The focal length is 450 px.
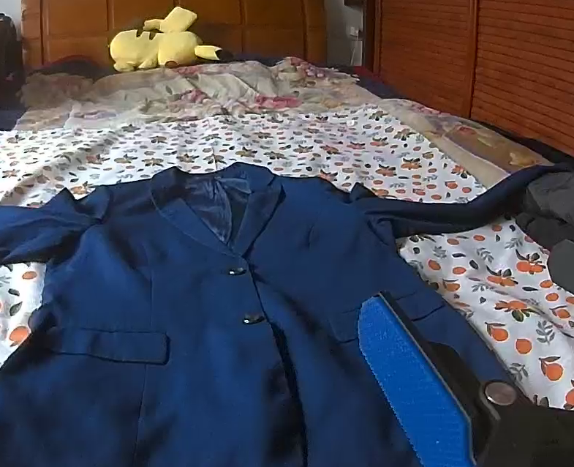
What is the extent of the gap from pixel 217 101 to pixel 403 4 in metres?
0.869

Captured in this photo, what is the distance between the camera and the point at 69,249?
23.05 inches

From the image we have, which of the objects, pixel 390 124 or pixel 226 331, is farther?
pixel 390 124

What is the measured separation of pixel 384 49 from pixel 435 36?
389 millimetres

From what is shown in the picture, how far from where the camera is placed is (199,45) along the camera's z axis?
1798 mm

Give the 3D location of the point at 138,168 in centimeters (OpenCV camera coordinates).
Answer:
(-31.6, -13.7, 91.7)

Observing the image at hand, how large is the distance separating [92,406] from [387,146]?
36.66 inches

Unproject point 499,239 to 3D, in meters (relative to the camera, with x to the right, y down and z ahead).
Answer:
(0.360, 0.021, 0.697)

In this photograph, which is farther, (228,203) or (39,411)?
(228,203)

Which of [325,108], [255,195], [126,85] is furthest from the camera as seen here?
[126,85]

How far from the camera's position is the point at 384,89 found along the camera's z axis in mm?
1692

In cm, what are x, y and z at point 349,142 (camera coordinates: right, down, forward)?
(16.5, -22.6, 113.1)

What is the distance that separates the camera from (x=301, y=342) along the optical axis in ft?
1.445

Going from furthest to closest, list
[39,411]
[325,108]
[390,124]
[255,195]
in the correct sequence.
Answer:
1. [325,108]
2. [390,124]
3. [255,195]
4. [39,411]

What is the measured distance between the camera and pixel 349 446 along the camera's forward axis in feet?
1.106

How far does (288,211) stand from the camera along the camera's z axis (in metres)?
0.757

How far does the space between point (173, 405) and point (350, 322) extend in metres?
0.207

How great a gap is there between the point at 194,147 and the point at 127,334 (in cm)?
70.1

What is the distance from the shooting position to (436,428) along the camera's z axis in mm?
83

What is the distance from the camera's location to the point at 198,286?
53.8 centimetres

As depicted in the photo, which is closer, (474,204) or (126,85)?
(474,204)

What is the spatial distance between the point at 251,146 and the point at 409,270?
0.618m

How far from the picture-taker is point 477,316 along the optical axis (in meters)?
0.496
